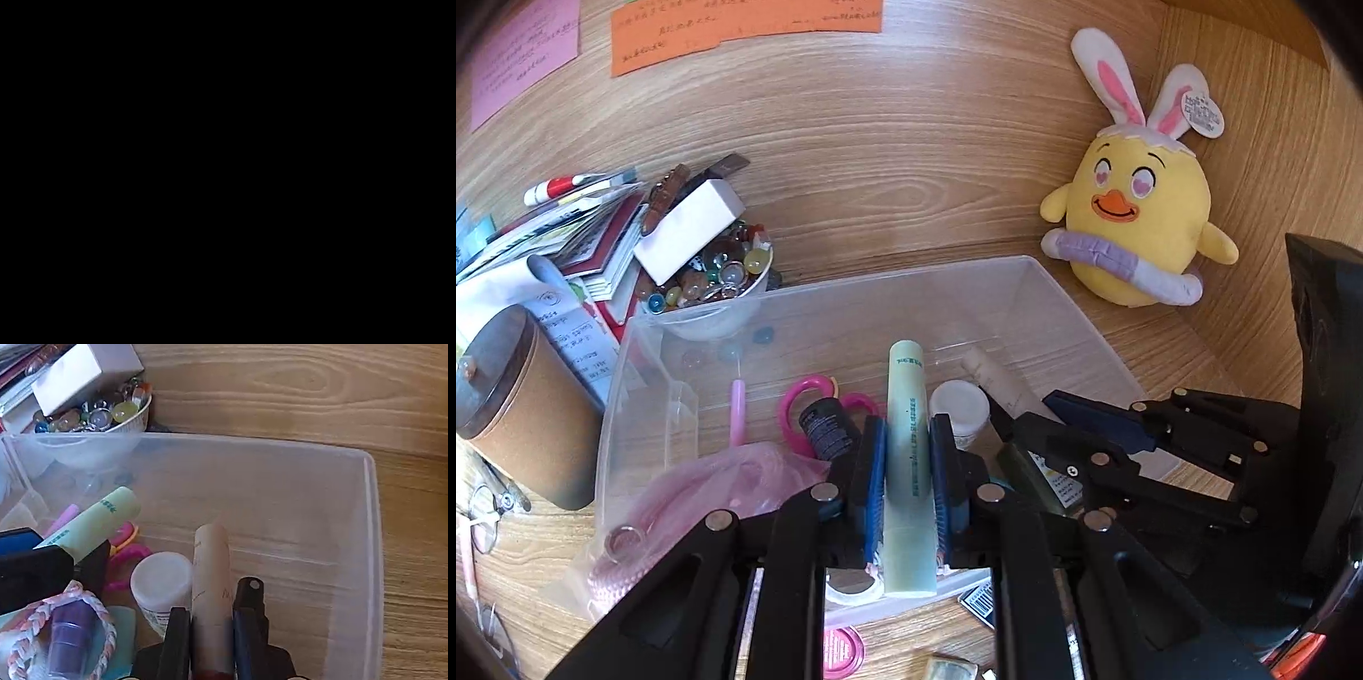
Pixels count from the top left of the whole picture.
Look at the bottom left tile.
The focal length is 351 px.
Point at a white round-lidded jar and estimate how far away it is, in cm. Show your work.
Pixel: (160, 580)
Opposite edges: (141, 612), (188, 559)
Apparent size = sqrt((188 - 141)**2 + (612 - 559)**2) = 71 px
True size ~ 3.1 cm
Depth = focal length * true size / apparent size = 351 * 3.1 / 71 = 15.3 cm
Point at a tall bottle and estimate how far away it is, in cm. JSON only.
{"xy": [211, 605], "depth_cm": 12.3}
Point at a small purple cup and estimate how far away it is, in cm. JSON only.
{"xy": [70, 637], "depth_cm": 15.8}
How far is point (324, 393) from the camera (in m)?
0.267
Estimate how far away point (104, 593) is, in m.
0.204
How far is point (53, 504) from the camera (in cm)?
27.2
